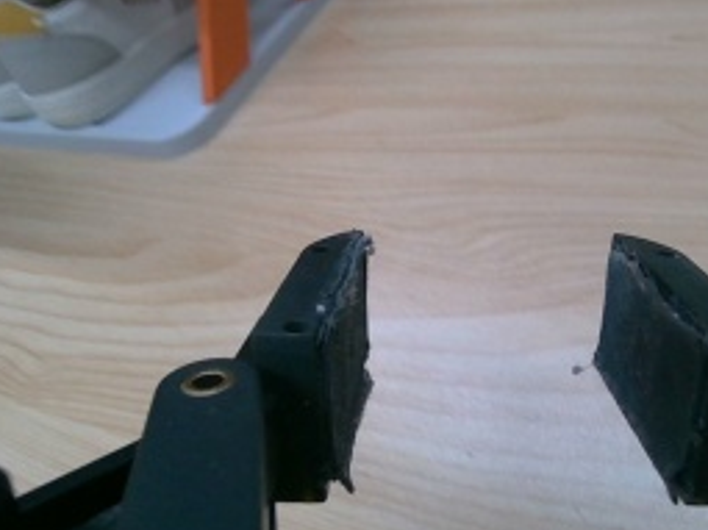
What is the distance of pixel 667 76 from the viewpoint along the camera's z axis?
249 millimetres

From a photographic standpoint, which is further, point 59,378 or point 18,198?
point 18,198

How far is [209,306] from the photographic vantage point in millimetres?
248

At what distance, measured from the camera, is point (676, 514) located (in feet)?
0.472

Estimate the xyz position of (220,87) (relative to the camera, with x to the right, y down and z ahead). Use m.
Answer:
(-0.069, -0.094, 0.330)

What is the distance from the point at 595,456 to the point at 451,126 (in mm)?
165

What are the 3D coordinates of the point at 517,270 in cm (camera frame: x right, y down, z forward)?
(5.9, 0.2, 20.9)

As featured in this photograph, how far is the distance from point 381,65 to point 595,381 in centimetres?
21.7

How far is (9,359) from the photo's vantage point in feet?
0.873

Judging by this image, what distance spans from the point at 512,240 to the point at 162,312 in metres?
0.142

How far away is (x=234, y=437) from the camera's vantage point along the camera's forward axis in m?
0.063

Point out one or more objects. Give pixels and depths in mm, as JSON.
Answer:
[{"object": "shoes", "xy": [59, 23], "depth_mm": 324}]

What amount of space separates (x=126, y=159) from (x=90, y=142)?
0.028 metres

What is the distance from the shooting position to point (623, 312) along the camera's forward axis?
0.093 meters

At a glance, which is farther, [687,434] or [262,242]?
[262,242]

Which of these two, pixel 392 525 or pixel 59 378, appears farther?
pixel 59 378

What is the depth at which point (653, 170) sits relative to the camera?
0.217 m

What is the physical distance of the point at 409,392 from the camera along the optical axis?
19.3 centimetres
